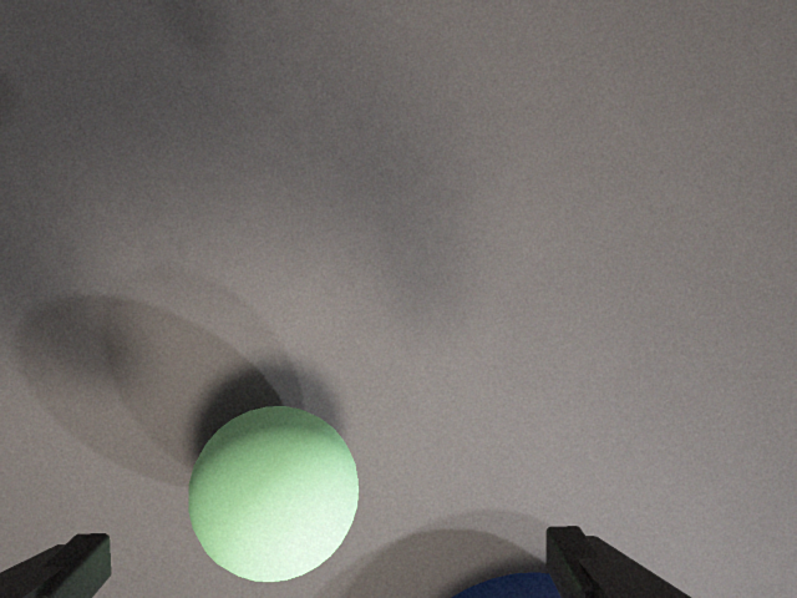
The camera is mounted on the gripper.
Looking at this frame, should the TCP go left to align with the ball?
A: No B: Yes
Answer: B
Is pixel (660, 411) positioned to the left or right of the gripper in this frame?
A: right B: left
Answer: A
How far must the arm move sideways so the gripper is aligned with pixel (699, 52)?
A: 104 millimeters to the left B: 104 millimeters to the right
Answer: B
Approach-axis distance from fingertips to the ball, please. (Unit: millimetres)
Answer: 25 millimeters
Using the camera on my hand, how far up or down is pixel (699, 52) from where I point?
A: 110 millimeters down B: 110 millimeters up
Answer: B
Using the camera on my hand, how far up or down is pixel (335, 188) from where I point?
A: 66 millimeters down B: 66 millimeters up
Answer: B
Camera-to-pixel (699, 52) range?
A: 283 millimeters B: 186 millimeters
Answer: B
